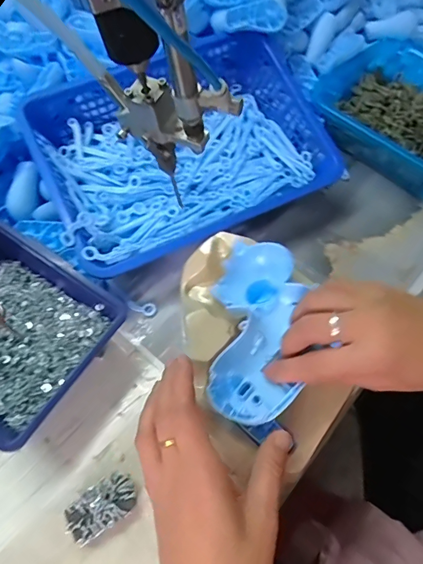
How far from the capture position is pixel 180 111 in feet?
0.71

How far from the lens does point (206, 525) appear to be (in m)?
0.23

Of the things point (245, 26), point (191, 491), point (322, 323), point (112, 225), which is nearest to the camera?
point (191, 491)

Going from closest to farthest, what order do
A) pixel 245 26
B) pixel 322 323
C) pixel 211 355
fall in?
pixel 322 323 → pixel 211 355 → pixel 245 26

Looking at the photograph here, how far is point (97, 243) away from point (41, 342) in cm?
10.6

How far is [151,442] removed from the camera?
0.27m

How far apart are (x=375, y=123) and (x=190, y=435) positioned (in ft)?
1.47

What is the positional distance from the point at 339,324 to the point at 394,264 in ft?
0.68

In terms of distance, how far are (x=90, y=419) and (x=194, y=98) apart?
0.28m

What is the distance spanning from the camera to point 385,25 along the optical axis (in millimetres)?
550

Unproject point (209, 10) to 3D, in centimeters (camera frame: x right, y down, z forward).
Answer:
(-0.3, -31.7, 46.9)

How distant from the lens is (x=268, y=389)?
0.30m

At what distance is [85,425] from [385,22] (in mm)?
624

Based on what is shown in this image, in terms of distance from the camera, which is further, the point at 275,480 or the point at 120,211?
the point at 120,211

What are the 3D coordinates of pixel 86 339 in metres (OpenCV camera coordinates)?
(-0.114, 0.052, 0.366)

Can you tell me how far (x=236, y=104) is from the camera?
202mm

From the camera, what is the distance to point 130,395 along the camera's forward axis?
0.37 meters

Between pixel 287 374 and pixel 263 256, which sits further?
pixel 263 256

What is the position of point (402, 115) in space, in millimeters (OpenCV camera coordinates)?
(242, -211, 510)

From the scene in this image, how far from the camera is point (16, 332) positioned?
366 mm

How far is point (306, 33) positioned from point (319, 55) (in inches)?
1.31

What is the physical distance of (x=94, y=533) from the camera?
30.1cm

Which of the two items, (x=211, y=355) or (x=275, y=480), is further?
(x=211, y=355)
